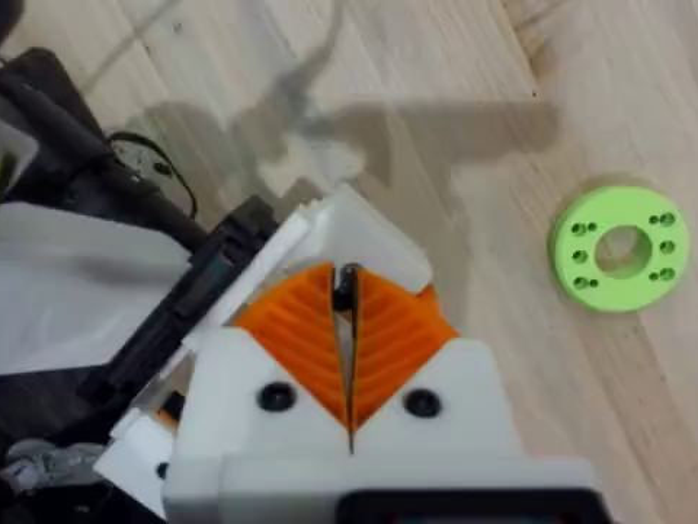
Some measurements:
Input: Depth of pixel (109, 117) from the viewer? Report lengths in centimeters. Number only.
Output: 38.5
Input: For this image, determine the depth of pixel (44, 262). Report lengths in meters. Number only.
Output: 0.151
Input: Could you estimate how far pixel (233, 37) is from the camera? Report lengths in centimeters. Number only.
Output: 36.6
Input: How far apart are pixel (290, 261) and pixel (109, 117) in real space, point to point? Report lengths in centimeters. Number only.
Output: 25.9
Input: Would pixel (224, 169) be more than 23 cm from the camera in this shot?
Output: Yes.
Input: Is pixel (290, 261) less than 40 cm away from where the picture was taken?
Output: Yes.
